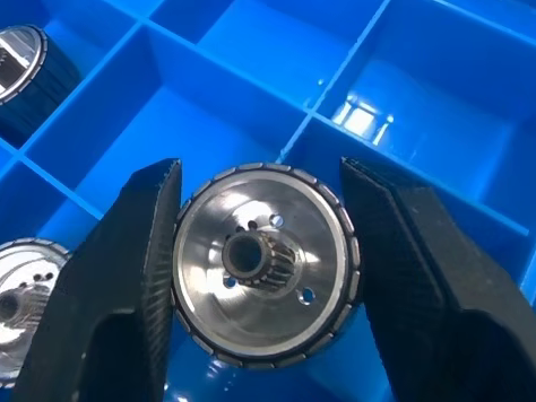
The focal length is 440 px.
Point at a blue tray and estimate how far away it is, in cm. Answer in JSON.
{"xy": [299, 14], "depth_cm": 16.2}
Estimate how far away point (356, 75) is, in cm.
14.8
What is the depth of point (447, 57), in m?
0.137
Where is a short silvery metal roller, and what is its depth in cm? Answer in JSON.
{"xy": [266, 258], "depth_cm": 8.2}
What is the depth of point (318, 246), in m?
0.088
